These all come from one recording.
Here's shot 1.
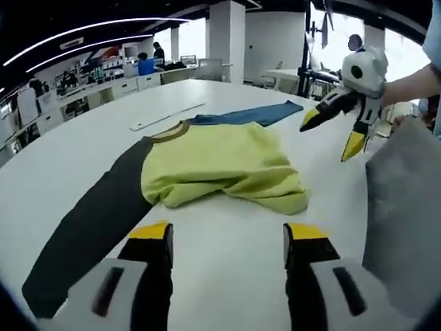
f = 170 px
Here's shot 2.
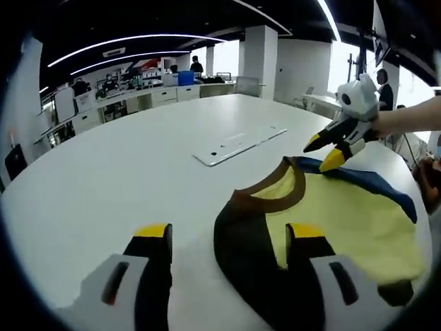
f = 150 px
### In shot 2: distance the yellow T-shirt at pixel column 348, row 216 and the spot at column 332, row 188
2.5 inches

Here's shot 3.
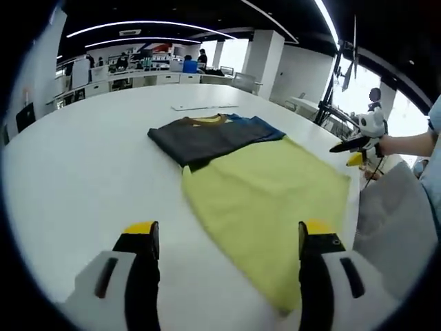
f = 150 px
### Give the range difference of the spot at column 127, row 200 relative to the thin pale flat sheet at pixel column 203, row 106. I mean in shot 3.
-14.1 inches

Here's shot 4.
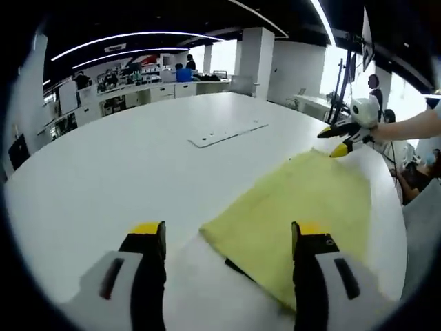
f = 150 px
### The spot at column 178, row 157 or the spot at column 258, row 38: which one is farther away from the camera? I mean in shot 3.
the spot at column 258, row 38

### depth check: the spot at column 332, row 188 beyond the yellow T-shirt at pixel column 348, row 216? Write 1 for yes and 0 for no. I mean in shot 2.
1

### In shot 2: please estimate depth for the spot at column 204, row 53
201.8 inches

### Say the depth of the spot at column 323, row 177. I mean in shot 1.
10.4 inches

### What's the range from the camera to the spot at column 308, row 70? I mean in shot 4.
135.7 inches

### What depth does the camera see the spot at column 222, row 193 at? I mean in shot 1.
9.8 inches

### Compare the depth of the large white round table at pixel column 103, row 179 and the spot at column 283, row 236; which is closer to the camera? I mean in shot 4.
the spot at column 283, row 236

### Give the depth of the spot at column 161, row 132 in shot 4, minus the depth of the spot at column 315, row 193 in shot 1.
5.6 inches

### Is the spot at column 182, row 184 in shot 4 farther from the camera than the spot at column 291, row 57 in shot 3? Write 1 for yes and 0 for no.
0

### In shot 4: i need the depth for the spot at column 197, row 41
188.8 inches

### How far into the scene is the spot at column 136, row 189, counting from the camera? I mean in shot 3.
6.7 inches

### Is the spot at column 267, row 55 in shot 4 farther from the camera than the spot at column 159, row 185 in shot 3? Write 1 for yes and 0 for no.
1

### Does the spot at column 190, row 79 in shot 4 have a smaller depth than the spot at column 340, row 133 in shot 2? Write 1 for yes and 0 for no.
0

